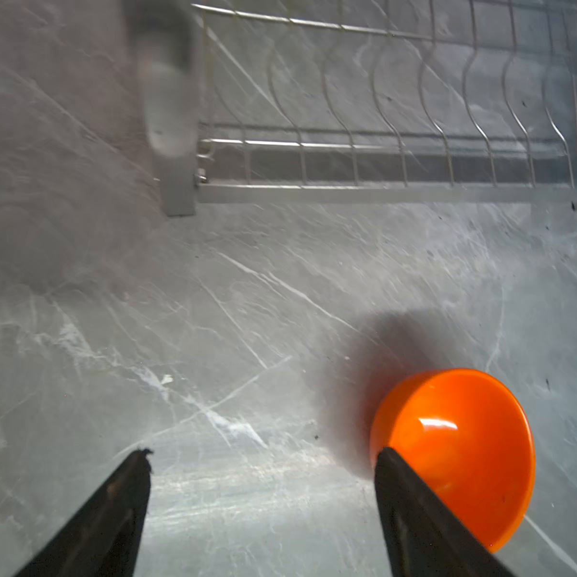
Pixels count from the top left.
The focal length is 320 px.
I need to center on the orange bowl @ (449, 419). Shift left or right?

Pretty sure it's right.

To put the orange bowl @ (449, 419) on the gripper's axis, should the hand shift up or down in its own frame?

It's down.

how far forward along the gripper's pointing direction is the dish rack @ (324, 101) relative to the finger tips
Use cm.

Roughly 24.0 centimetres.

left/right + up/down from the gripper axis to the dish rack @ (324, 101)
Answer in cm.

Shift 4.9 centimetres right and 9.3 centimetres up.

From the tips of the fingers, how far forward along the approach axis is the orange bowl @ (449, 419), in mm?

117 millimetres in the pointing direction.

